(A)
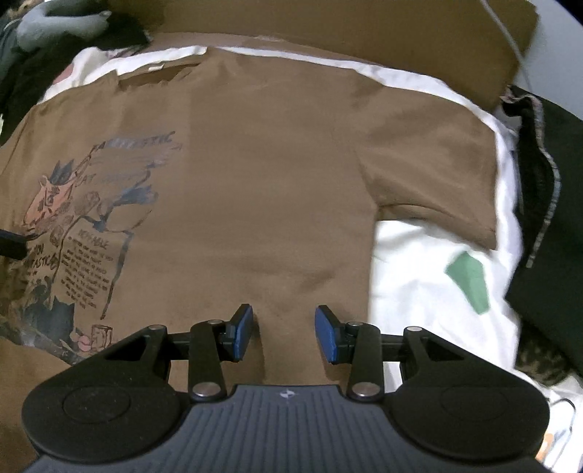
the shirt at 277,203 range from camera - 212 mm
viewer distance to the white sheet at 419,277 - 193 mm
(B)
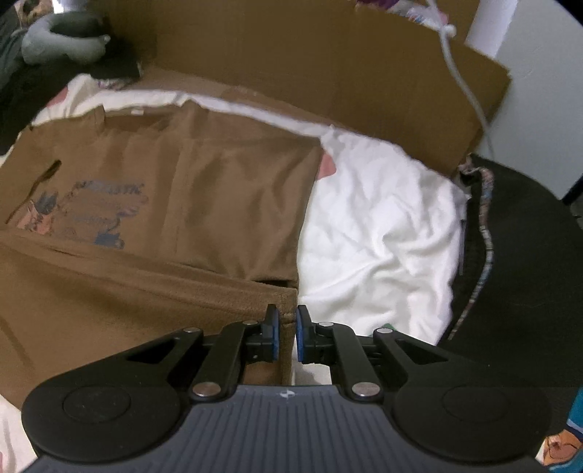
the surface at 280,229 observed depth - 264 mm
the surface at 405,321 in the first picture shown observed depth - 181 mm
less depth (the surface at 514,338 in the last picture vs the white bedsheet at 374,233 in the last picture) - the surface at 514,338 in the last picture
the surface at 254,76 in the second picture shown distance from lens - 443 mm
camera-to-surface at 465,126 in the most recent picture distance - 299 mm
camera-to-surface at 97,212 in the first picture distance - 205 mm
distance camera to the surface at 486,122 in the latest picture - 273 mm
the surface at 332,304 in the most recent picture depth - 235 mm
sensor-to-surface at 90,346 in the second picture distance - 149 mm
